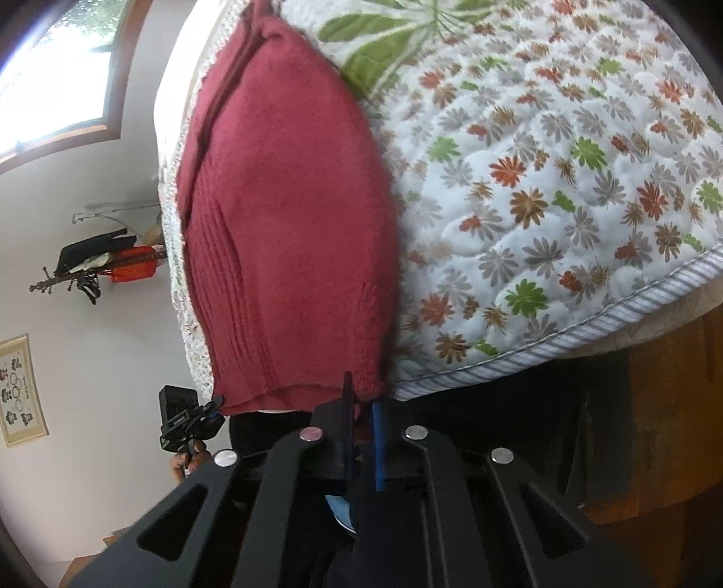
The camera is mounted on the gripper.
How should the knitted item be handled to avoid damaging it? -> Grip gently, without pulling threads.
What's the depth to the quilt @ 565,181? Use cm. Digits only. -> 7
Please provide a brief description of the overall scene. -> A red knitted garment lies on a bed covered with a white quilt patterned with flowers and leaves in green, orange, brown and grey. The room has pale walls with a window, a framed item and some things hanging up, and part of a wooden floor is visible. The dark jaws of a gripper appear at the edge of the view, and a hand is visible near another dark device.
What's the z-distance of the point at 373,346 from the camera? Use cm. Digits only. -> 12
Under 100 cm from the camera, the point at 171,168? Reply YES or NO. -> YES
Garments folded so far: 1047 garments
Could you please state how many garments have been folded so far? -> 1047 garments
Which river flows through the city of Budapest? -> The Danube
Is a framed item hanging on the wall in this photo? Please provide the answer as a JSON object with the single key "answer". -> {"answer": "yes"}
